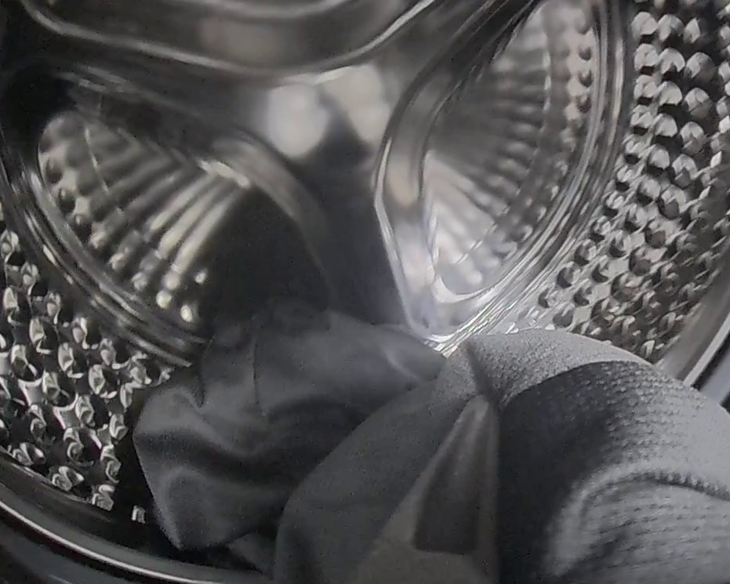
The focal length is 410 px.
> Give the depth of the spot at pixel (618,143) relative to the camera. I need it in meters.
I'd say 0.271 m.
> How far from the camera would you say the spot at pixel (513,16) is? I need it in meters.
About 0.237 m.
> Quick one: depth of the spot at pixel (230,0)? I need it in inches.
Close to 8.6 in.
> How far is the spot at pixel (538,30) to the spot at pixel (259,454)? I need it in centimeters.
~32.7 cm
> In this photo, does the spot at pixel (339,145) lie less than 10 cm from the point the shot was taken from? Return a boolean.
false
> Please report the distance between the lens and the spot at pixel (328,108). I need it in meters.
0.254 m.
